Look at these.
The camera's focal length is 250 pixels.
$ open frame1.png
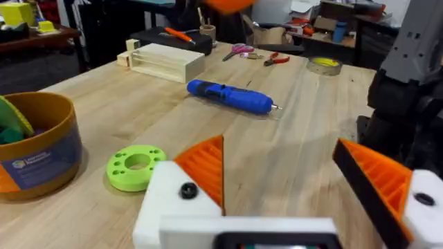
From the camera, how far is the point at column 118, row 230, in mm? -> about 304 millimetres
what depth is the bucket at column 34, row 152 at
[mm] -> about 295 millimetres
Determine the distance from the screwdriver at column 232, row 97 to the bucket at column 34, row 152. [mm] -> about 366 millimetres
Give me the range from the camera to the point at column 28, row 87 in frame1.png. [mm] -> about 2369 millimetres
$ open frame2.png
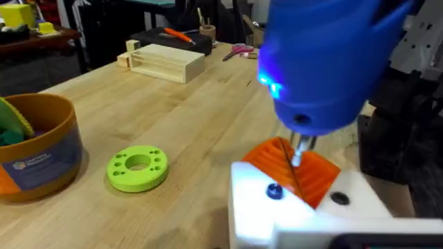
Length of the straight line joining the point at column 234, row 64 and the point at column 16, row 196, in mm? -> about 653 millimetres
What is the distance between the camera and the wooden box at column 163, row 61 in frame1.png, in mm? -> about 684 millimetres
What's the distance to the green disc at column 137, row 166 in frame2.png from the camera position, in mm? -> about 394 millimetres
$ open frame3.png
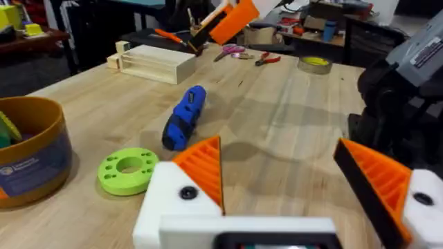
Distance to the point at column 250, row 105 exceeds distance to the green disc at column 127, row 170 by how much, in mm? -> about 210 millimetres
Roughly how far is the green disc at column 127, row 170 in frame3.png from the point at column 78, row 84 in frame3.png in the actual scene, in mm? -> about 374 millimetres
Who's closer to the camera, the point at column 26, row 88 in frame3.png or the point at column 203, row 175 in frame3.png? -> the point at column 203, row 175 in frame3.png
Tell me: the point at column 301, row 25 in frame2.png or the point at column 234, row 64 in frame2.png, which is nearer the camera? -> the point at column 301, row 25 in frame2.png
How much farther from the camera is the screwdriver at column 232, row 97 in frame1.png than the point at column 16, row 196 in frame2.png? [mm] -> 235 millimetres
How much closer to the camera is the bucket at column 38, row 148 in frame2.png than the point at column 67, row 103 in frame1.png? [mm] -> 72 millimetres
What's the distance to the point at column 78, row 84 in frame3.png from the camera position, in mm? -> about 637 millimetres
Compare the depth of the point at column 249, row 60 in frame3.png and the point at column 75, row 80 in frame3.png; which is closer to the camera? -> the point at column 75, row 80 in frame3.png
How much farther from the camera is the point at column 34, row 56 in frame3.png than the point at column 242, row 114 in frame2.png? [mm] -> 2561 millimetres
